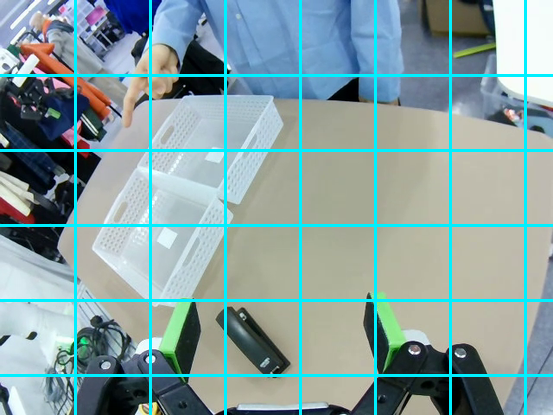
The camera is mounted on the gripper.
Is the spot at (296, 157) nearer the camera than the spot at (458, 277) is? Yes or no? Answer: No
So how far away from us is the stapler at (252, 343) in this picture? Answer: 39.8cm
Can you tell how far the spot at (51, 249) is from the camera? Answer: 221.3cm
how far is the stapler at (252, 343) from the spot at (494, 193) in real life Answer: 40.1cm
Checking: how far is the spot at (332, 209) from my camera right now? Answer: 48.5cm
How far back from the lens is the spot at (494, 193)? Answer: 37.3cm
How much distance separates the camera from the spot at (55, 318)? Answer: 77.3cm
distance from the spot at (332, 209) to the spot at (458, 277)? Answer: 21.7cm
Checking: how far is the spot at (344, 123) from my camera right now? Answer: 55.0cm
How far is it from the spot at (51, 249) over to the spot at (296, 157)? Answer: 261.7cm
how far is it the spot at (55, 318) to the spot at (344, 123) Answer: 98.2cm
